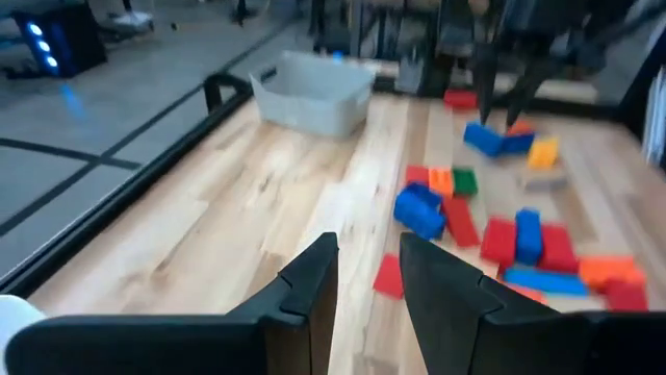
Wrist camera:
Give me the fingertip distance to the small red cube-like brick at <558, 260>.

12.9 inches

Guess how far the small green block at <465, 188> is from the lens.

17.9 inches

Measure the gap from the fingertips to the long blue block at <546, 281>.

12.5 inches

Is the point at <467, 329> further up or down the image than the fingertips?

Down

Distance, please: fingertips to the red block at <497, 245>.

11.9 inches

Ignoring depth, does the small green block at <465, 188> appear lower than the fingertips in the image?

No

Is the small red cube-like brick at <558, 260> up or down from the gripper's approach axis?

Down

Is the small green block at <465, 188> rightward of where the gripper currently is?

Yes

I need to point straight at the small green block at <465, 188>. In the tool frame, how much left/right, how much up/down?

Right by 6.5 inches; down by 3.8 inches

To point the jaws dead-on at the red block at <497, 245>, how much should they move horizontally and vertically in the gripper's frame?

Right by 6.4 inches; down by 4.8 inches

